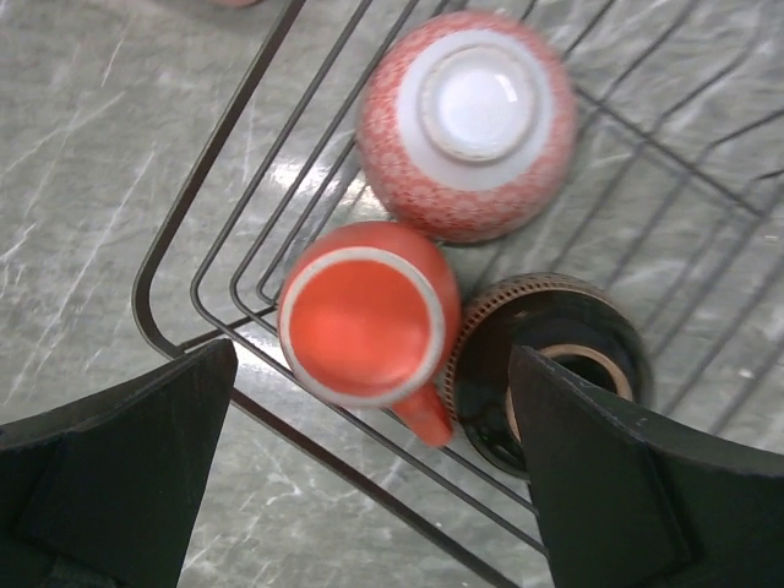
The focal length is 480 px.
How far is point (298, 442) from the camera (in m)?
0.19
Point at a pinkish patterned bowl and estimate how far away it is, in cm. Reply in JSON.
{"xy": [469, 109], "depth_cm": 20.2}
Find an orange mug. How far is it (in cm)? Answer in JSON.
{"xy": [369, 311], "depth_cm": 16.7}
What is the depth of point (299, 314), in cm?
16.8
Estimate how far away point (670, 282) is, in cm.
28.3
